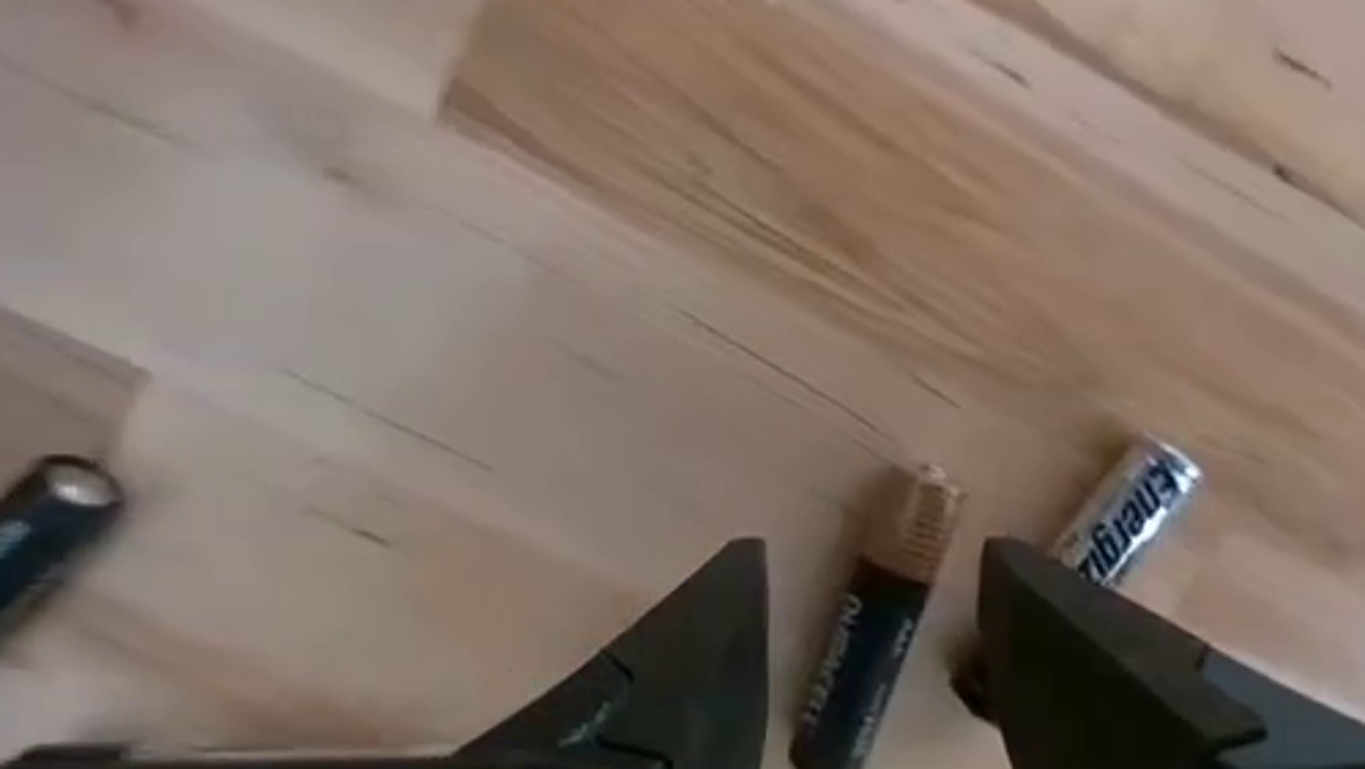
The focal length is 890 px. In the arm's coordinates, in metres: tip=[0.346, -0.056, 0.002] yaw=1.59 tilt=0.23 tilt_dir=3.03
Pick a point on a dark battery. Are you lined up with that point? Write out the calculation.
Dark battery: at (871, 666)
Going straight down, the gripper lands at: (881, 555)
Gap right in the image ≈ -0.001 m
Gap up in the image ≈ -0.015 m
Image right, in the arm's axes = (cos(yaw), sin(yaw)) = (cos(1.59), sin(1.59)) = (-0.019, 1.000)
Image up, in the arm's axes = (-sin(yaw), cos(yaw)) = (-1.000, -0.019)
Move = gap right * image right + gap up * image up = -0.001 * (-0.019, 1.000) + (-0.015) * (-1.000, -0.019) = (0.015, -0.001) m
New position = tip + move = (0.346, -0.056) + (0.015, -0.001) = (0.361, -0.057) m
Distance to move = sqrt(0.015^2 + (-0.001)^2) = 0.015 m
Lined up (within 0.02 m)? 0.015 < 0.02, so yes
